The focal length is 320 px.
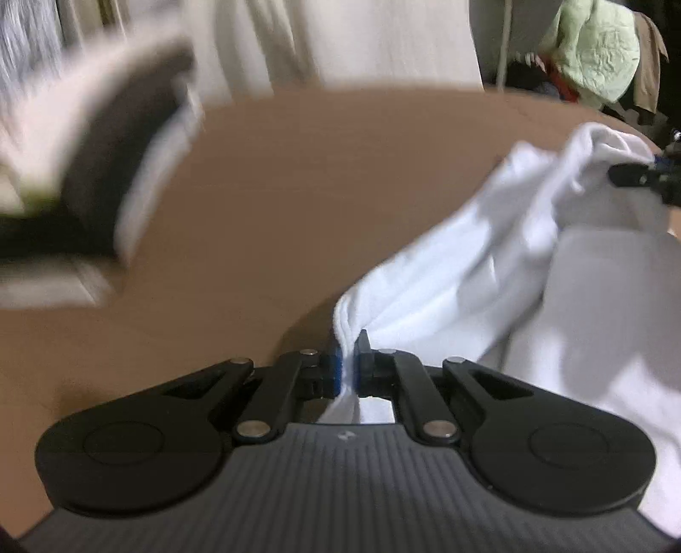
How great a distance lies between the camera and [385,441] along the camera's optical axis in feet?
0.198

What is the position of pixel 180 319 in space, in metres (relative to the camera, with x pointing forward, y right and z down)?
(0.209, -0.119, 0.032)

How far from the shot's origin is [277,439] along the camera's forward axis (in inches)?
2.37

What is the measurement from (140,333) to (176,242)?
9.6cm

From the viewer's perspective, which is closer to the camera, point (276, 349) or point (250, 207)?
point (276, 349)

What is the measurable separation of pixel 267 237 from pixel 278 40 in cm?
49.0

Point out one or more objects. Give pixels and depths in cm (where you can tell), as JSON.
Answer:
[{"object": "brown table", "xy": [297, 179], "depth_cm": 32.2}, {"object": "white garment", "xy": [489, 264]}, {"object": "pale green cloth", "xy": [596, 51]}]

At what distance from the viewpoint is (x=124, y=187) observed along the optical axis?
231 millimetres

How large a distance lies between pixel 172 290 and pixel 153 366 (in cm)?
6.7

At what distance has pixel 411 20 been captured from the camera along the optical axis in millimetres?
500

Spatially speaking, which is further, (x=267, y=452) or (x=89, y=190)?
(x=89, y=190)

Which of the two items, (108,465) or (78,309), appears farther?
(78,309)

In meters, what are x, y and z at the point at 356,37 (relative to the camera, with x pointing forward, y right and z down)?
(0.500, 0.024, -0.469)

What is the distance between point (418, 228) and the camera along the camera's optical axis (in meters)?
0.262

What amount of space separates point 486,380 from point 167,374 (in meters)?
0.188

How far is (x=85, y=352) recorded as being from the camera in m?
0.185

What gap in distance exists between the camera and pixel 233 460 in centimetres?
5.3

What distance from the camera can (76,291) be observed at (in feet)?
0.725
